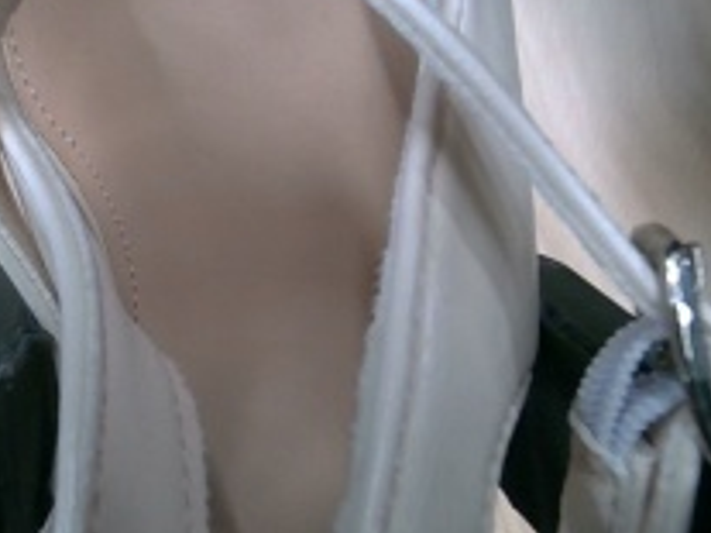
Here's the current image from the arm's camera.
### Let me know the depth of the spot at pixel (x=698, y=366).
7.4 cm

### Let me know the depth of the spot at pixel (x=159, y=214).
9.8 cm

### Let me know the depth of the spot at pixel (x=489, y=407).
7.6 cm

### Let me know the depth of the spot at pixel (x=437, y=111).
7.5 cm

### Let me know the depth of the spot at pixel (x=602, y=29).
31.4 cm

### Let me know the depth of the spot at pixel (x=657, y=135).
30.6 cm

